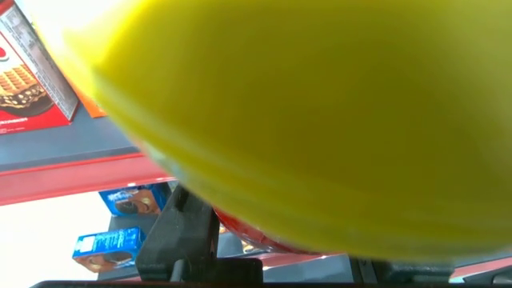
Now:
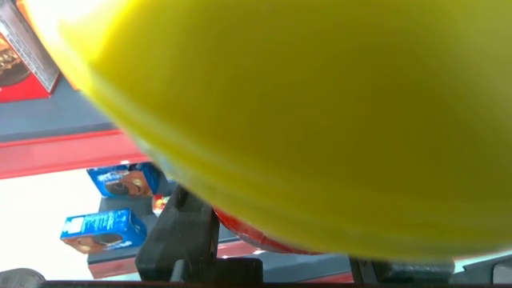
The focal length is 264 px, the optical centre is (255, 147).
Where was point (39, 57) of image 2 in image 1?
[61, 89]
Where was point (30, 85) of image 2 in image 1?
[52, 114]
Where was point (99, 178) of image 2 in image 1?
[110, 197]
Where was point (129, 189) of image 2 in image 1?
[138, 207]
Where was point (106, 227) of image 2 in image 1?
[117, 245]
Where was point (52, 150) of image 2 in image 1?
[72, 174]
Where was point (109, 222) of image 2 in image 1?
[119, 241]
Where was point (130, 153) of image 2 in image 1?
[141, 175]
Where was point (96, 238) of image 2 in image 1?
[107, 256]
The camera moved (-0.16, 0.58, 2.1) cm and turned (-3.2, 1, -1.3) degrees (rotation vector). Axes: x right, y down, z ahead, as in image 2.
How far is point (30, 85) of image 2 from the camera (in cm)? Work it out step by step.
In image 1: (52, 114)
Lens distortion: small
Corrected for the turn = (52, 114) rotated by (3.2, -1, 1.3) degrees = (44, 94)
Disparity in x = 44 - 30 = 14 px
Pixels from centre = 44 - 255 = -211 px
Depth = (focal length * move right - pixels from centre * move ahead) / disparity = (264 * (-0.16) - (-211) * 2.1) / 14 = (-42.24 - (-443.1)) / 14 = 400.86 / 14 = 28.6 cm
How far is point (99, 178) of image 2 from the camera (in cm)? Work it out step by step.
In image 1: (110, 197)
Lens distortion: small
Corrected for the turn = (110, 197) rotated by (3.2, -1, 1.3) degrees = (104, 179)
Disparity in x = 104 - 99 = 5 px, too small to triangulate
Estimated depth: about 57.0 cm
